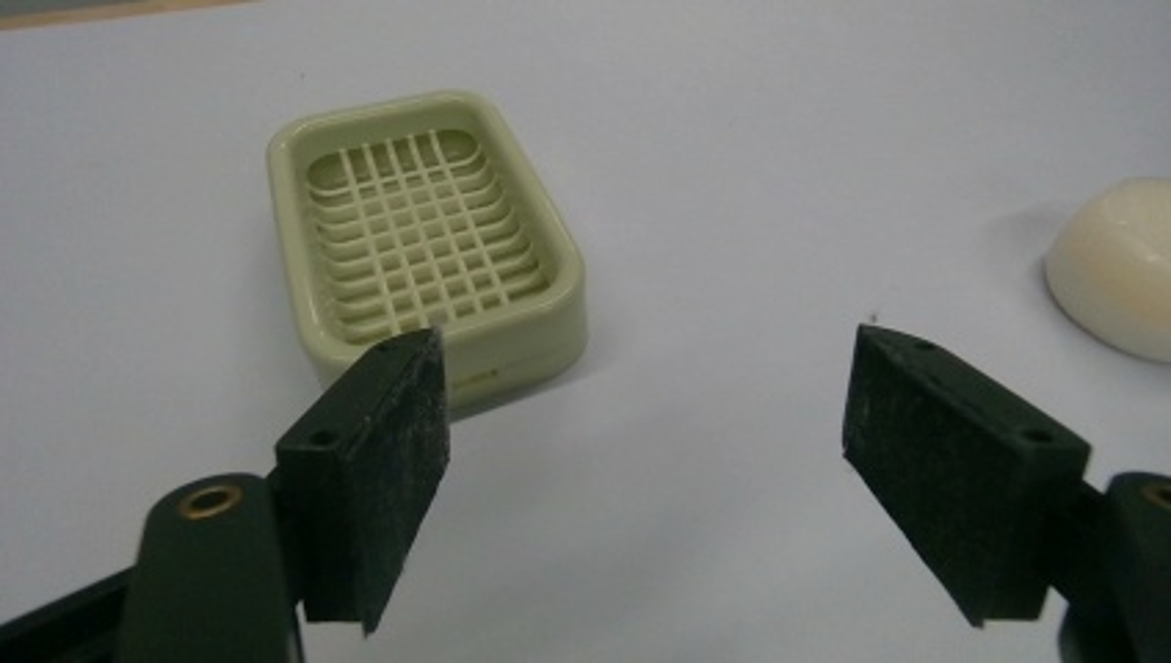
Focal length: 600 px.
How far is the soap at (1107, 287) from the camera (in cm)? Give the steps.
Actual span ≈ 5.3 cm
Edge pixels: (1107, 191), (1107, 341)
Span in pixels = 341 - 191 = 150 px
Depth = focal length × actual span / span in pixels = 600 × 5.3 / 150 = 21.2 cm
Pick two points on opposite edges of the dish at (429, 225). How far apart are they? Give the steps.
Actual span ≈ 8.2 cm
Edge pixels: (290, 285), (564, 231)
Span in pixels = √((564 - 290)² + (285 - 231)²) = 279 px
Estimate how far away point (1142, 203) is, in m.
0.20
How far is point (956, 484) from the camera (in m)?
0.08
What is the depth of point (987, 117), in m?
0.29
